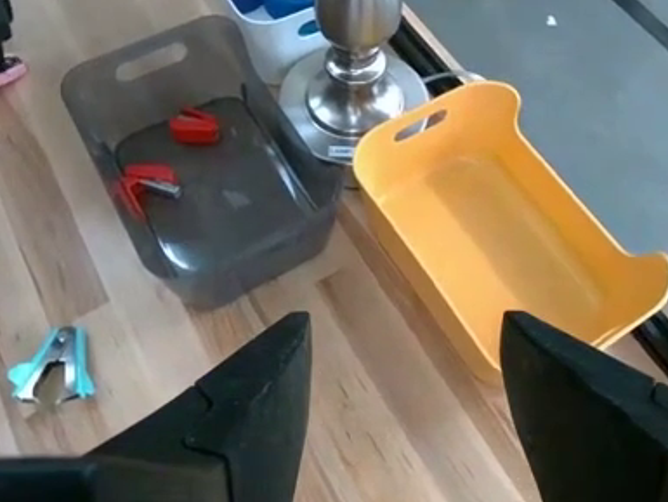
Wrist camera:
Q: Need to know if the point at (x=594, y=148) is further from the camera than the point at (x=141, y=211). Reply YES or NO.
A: YES
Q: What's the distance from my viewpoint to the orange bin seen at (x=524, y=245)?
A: approximately 43.4 cm
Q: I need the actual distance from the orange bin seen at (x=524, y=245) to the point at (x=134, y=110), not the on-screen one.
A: approximately 33.4 cm
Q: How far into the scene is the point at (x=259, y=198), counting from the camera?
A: approximately 45.8 cm
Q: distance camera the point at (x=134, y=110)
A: approximately 46.5 cm
